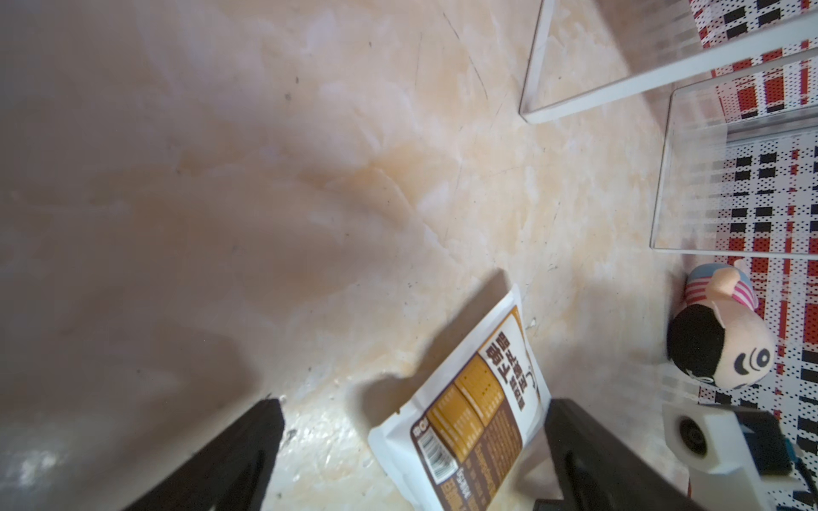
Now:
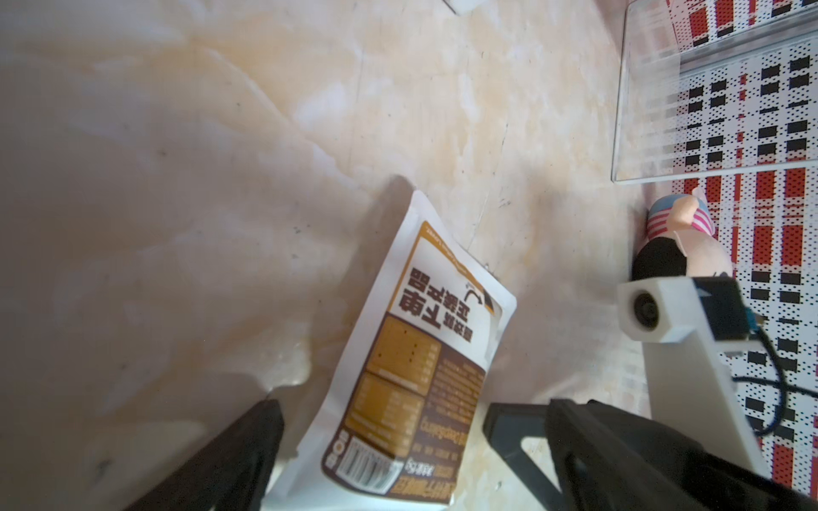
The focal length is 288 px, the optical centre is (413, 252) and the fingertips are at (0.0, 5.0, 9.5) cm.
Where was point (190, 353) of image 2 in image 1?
[343, 364]
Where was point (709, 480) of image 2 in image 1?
out of view
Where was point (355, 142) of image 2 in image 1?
[451, 222]
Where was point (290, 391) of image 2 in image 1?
[397, 380]
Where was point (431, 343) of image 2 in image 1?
[498, 391]
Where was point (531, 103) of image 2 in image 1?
[581, 183]
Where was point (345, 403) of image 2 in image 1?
[431, 399]
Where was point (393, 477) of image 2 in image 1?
[448, 472]
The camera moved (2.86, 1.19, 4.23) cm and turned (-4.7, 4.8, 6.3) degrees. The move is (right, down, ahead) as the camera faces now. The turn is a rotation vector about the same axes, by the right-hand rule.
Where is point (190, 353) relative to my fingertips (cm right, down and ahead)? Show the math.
In image 1: (343, 364)
Lens distortion: small
Without the rotation = (343, 364) rotated by (4.7, -4.8, -6.3) degrees = (331, 348)
Disparity in x = 331 - 190 = 141 px
Pixels from centre = 331 - 413 = -82 px
Depth = (focal length * move right - pixels from centre * move ahead) / disparity = (288 * 2.86 - (-82) * 4.23) / 141 = (823.68 - (-346.86)) / 141 = 1170.54 / 141 = 8.3 cm
Right of the camera ≈ -6.4 cm
Down from the camera ≈ 2.7 cm
From the fingertips = (right, down, depth) - fingertips = (-6.4, 2.7, 8.3) - (0.0, 5.0, 9.5) = (-6.4, -2.3, -1.2) cm
Between the fingers? no
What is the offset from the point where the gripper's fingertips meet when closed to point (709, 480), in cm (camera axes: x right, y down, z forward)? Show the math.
In image 1: out of view, so can't triangulate
Depth by eye ≈ 12.4 cm
Right of the camera ≈ 12.8 cm
Down from the camera ≈ 9.2 cm
From the fingertips = (right, down, depth) - fingertips = (12.8, 9.2, 12.4) - (0.0, 5.0, 9.5) = (12.8, 4.2, 2.9) cm
Between the fingers? no
